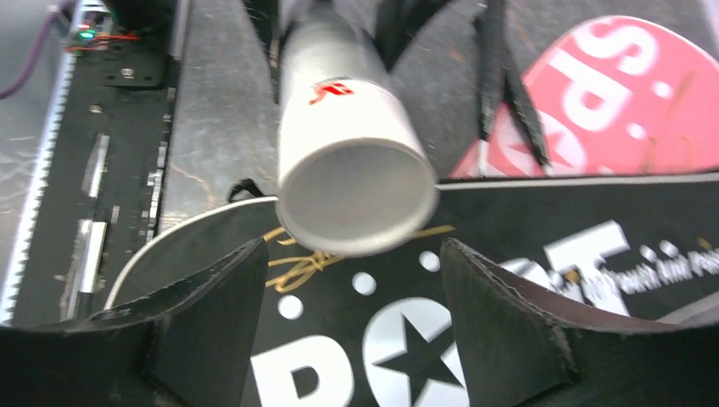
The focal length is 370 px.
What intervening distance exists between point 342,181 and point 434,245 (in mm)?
197

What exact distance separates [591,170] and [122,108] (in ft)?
1.746

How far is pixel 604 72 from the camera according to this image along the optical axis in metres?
0.445

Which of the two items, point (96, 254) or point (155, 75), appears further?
point (155, 75)

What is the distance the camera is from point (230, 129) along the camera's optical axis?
0.411 meters

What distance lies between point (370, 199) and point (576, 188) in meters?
0.288

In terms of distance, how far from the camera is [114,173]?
1.258 ft

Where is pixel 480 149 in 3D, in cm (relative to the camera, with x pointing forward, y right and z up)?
(38.1, 12.8, 5.7)

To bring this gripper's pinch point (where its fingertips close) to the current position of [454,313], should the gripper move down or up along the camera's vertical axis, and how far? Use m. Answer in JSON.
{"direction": "down", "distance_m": 0.022}

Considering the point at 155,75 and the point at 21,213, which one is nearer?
the point at 21,213

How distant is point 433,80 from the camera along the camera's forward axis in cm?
44.9

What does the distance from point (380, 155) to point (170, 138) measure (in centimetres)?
33.6

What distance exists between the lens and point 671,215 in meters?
0.365

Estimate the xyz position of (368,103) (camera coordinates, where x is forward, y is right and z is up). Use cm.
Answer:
(14.7, 0.4, 4.1)

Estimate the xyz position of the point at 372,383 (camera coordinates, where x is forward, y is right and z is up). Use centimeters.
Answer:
(29.6, 1.2, -14.5)

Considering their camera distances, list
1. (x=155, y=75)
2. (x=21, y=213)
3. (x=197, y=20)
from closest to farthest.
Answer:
(x=21, y=213) → (x=155, y=75) → (x=197, y=20)

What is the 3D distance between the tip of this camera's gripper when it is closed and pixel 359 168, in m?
0.034

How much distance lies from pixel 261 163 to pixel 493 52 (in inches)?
11.09

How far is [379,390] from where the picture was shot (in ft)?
0.967

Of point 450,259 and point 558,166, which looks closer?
point 450,259

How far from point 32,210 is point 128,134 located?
0.385 feet

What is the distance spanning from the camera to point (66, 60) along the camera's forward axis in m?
0.418

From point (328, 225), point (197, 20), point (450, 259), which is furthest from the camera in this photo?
point (197, 20)

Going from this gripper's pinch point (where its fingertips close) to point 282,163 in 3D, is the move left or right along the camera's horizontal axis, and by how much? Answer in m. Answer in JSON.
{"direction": "left", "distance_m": 0.028}

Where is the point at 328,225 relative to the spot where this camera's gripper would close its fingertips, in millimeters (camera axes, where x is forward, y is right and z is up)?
(8, -11, 8)

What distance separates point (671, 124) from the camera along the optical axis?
43.1 centimetres

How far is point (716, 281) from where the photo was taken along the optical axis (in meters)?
0.359
